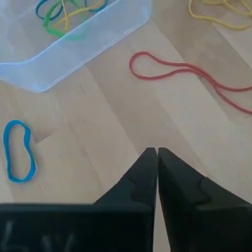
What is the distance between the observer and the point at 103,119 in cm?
24.5

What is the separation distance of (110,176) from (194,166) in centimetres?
8.1

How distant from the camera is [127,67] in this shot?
25.4 centimetres

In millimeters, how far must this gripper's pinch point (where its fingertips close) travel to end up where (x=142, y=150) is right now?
118

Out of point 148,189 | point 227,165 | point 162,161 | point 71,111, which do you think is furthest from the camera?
point 71,111

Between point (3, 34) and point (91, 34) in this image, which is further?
point (3, 34)

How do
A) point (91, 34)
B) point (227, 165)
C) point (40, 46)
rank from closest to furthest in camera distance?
point (227, 165) → point (91, 34) → point (40, 46)

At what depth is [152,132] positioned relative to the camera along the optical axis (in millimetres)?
228

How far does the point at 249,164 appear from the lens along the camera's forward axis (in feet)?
0.653

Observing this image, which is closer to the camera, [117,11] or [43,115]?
[117,11]

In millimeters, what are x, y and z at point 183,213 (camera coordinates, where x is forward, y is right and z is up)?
(67, 17, -26)

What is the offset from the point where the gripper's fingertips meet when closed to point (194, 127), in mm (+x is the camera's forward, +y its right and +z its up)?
(111, 53, 17)

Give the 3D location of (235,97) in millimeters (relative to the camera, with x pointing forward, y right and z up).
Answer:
(217, 107, 28)

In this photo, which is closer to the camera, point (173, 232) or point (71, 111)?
point (173, 232)

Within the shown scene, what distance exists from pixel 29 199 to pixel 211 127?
20.1cm

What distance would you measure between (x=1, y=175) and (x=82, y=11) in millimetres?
218

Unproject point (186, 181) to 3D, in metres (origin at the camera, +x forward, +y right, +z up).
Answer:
(0.071, 0.019, -0.017)

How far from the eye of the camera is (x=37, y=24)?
298 mm

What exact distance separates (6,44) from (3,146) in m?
0.138

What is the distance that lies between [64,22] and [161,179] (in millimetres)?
265

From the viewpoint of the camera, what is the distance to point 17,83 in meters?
0.240

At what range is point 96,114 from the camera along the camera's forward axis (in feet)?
0.814

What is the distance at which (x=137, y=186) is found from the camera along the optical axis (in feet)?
0.219

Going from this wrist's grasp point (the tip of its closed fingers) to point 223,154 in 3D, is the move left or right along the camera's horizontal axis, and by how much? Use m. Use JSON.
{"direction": "right", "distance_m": 0.075}

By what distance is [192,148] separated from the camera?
0.215 m

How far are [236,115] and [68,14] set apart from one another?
234 mm

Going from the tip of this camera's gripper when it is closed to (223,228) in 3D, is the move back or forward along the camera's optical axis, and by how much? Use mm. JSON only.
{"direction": "back", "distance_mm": 65}
